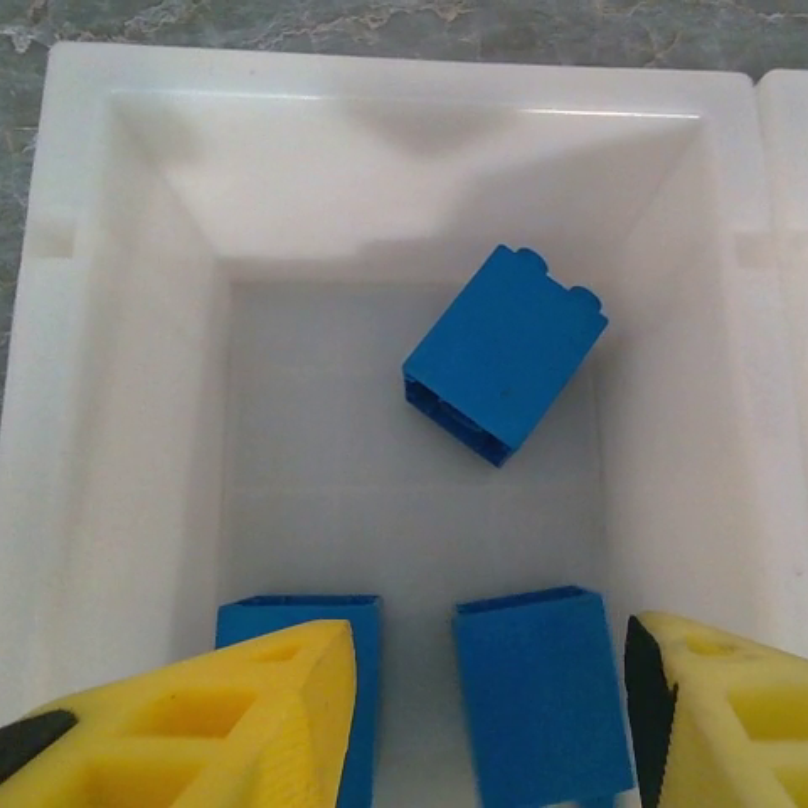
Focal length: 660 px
Operator: Forward gap along the gripper's axis between gripper tips and the blue lego at <246, 618> (meters)?
Robot: 0.030 m
Operator: move needed by the fingertips to reach the small blue plastic brick at <494, 362>, gripper frame
In meters, please.
Robot: right: 0.002 m, up: 0.016 m, forward: 0.068 m
Operator: State the lateral offset of the blue lego at <246, 618> with respect to the gripper tips. In meters, please.
Robot: left: 0.048 m
